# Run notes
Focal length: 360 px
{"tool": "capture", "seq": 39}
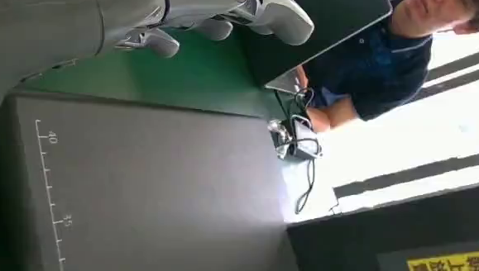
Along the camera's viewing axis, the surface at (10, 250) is 17.3 centimetres out.
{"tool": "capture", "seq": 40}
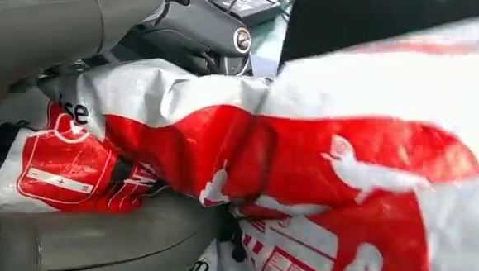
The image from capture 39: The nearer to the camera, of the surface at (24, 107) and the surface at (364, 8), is the surface at (24, 107).
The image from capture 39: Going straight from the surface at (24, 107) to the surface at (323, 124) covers 85.5 centimetres.
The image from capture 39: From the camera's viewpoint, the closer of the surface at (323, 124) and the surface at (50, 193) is the surface at (50, 193).
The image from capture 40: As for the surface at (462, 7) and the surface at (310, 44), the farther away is the surface at (310, 44).
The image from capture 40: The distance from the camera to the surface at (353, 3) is 21.3 centimetres.
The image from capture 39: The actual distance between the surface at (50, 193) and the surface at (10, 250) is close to 3.3 centimetres.
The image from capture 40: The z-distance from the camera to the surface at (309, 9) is 22.7 centimetres.
